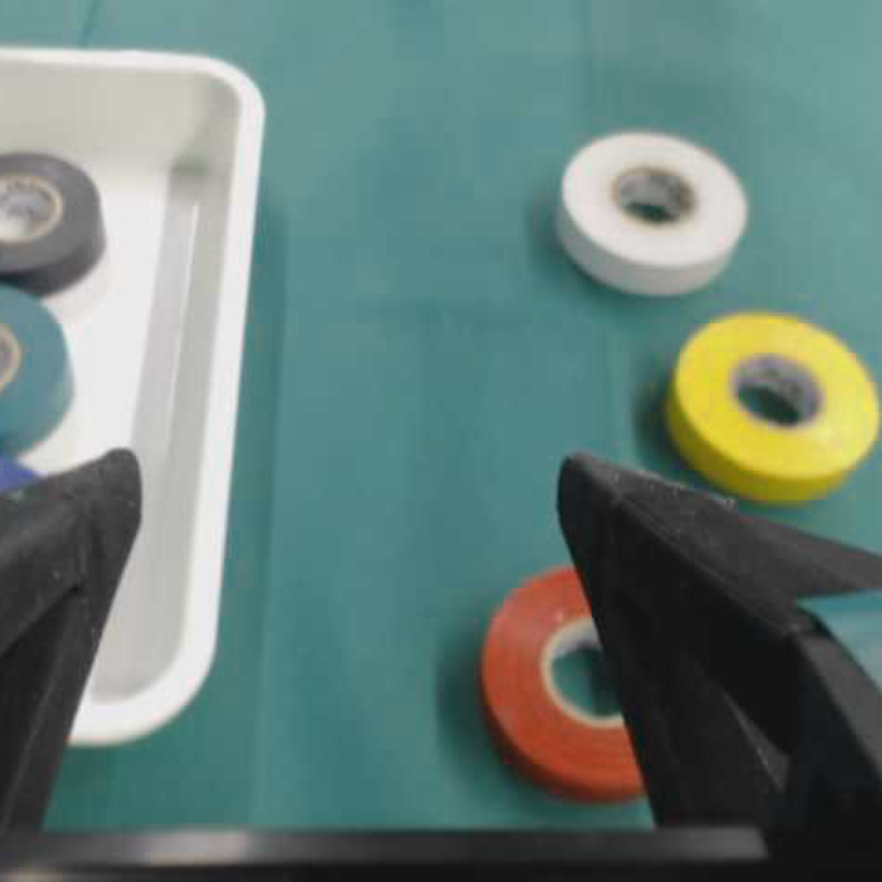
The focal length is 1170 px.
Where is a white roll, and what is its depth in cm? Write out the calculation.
Position in the image: (653, 215)
Endpoints: (563, 179), (734, 248)
Size in the image = √((734 − 563)² + (248 − 179)²) = 184 px
True size ≈ 7.4 cm
Distance from the camera = focal length × true size / size in the image = 1170 × 7.4 / 184 = 47.1 cm
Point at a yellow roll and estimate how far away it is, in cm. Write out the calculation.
Position in the image: (770, 460)
Endpoints: (678, 362), (864, 455)
Size in the image = √((864 − 678)² + (455 − 362)²) = 208 px
True size ≈ 7.2 cm
Distance from the camera = focal length × true size / size in the image = 1170 × 7.2 / 208 = 40.5 cm
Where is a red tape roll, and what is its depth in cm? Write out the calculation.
Position in the image: (579, 754)
Endpoints: (516, 591), (581, 798)
Size in the image = √((581 − 516)² + (798 − 591)²) = 217 px
True size ≈ 6.7 cm
Distance from the camera = focal length × true size / size in the image = 1170 × 6.7 / 217 = 36.1 cm
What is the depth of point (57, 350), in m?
0.421
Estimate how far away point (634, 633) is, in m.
0.141
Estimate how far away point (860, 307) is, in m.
0.478
